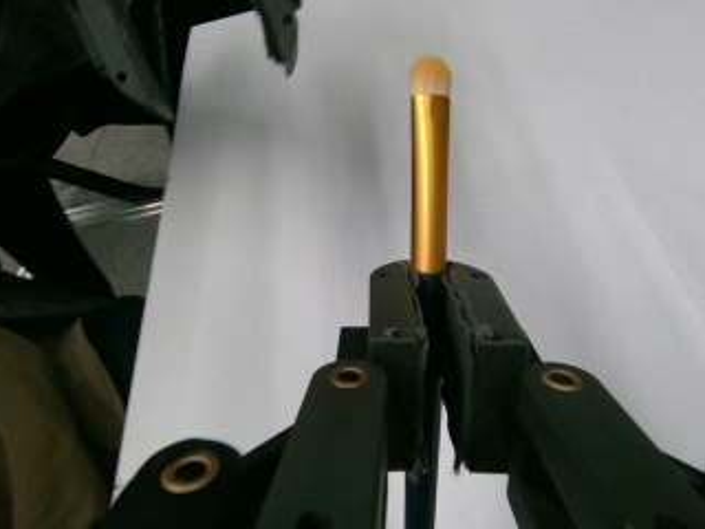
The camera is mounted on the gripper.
<question>Checking: how far is the spot at (640, 329) from my camera right now? Answer in centimetres. No need to be exact. Don't use digits.</question>
<answer>Twenty centimetres</answer>
<question>Please give distance of the spot at (699, 62) from the spot at (305, 375). Answer in centimetres. No need to be exact. Don't use digits.</question>
<answer>Thirty-one centimetres</answer>
<question>What's the distance from my viewpoint to the spot at (5, 408)? Answer in centimetres. No need to be exact. Don't use digits.</question>
<answer>Thirty-three centimetres</answer>
<question>Which is at less depth: the spot at (366, 217) or the spot at (305, 375)?</question>
<answer>The spot at (305, 375)</answer>
<question>What is the depth value of the spot at (388, 153)? Answer in centimetres. No need to be exact. Don't use digits.</question>
<answer>Thirty-one centimetres</answer>
<question>distance camera the spot at (699, 62)
Answer in centimetres. No need to be exact. Don't use digits.</question>
<answer>Twenty-nine centimetres</answer>
<question>need distance the spot at (640, 329) to the spot at (388, 153)
Answer in centimetres. No need to be exact. Don't use digits.</question>
<answer>Eighteen centimetres</answer>
